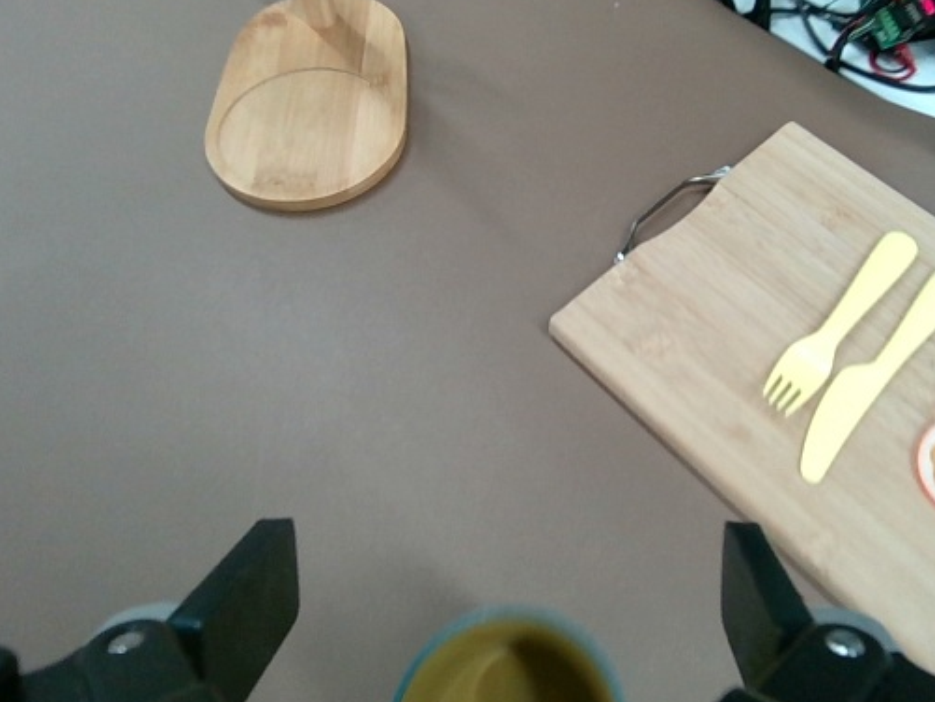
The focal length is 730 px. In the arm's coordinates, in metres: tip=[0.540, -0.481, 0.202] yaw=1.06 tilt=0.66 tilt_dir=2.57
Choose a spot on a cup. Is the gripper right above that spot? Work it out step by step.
Cup: at (504, 669)
Spot straight below the gripper: (516, 644)
Offset right in the image ≈ -0.005 m
Offset up in the image ≈ -0.008 m
Image right, in the arm's axes = (cos(yaw), sin(yaw)) = (cos(1.06), sin(1.06)) = (0.489, 0.872)
Image up, in the arm's axes = (-sin(yaw), cos(yaw)) = (-0.872, 0.489)
Move = offset right × image right + offset up × image up = -0.005 × (0.489, 0.872) + (-0.008) × (-0.872, 0.489) = (0.005, -0.008) m
New position = tip + move = (0.540, -0.481) + (0.005, -0.008) = (0.545, -0.489) m
Length of the move = √(0.005² + (-0.008)²) = 0.009 m
Lined up (within 0.02 m)? 0.009 < 0.02, so yes
